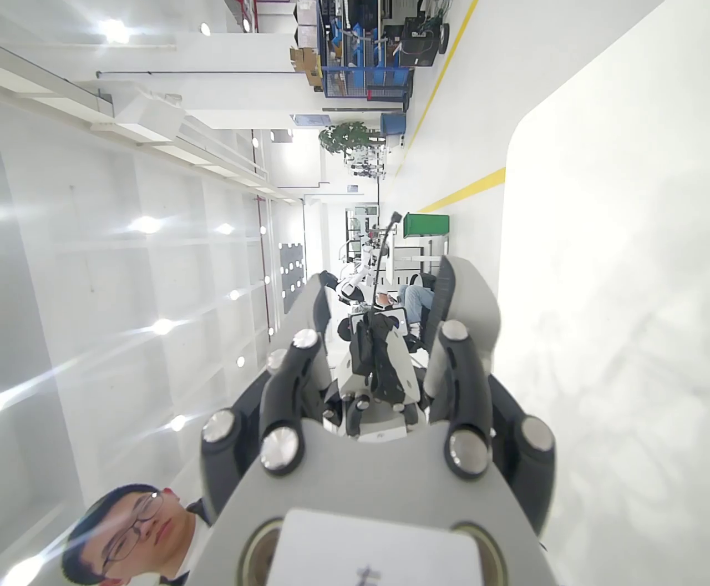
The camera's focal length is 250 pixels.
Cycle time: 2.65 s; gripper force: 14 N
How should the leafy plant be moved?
Gently, from its base, keeping it upright
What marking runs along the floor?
Yellow lines
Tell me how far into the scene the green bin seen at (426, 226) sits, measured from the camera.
2.57 m
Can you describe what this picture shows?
A sideways view from a robot gripper shows a bright white indoor workspace with ceiling lights, equipment in the background and a person wearing glasses at the lower left.
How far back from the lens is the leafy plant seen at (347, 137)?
5.09 m
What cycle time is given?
The cycle time given is 2.65 s.
